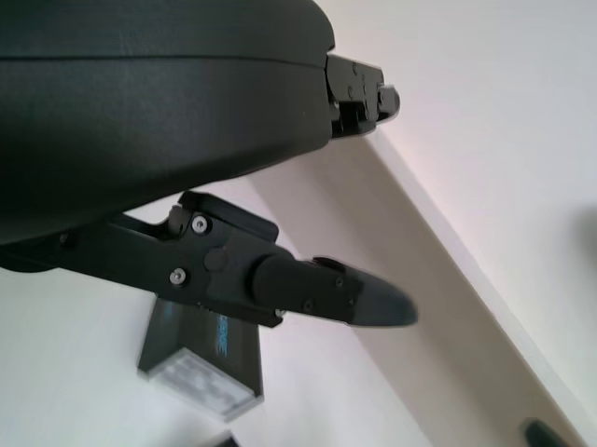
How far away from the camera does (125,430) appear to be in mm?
225
